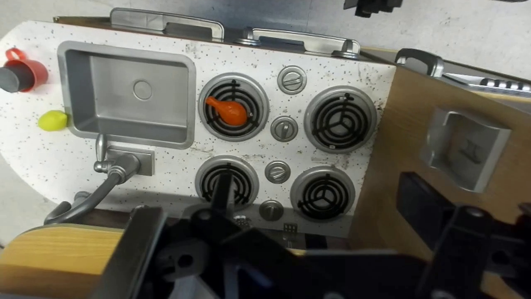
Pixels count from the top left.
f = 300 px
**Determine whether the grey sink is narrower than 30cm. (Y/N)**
Y

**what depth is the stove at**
56.4cm

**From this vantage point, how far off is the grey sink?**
63.9cm

